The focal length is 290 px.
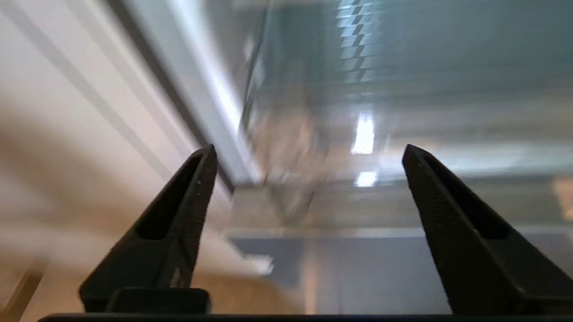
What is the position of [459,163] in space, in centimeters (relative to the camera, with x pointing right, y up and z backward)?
(19.6, -0.1, -32.9)

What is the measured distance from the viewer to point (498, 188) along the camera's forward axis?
32.1cm

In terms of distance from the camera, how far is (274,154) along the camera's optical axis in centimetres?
32.5

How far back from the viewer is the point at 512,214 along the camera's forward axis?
11.96 inches

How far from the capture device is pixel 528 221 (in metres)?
0.298

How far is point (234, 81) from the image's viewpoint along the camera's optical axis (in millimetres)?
255

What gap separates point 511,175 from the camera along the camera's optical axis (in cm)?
32.4

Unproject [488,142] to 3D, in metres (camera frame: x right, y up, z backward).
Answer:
(0.222, 0.021, -0.316)

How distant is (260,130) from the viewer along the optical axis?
0.997 ft

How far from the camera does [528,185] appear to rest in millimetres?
315

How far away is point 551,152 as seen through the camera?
312 millimetres

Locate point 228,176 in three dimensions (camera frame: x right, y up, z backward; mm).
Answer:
(-73, -17, -355)

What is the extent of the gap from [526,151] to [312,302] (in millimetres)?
465

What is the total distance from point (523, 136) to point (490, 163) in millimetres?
42
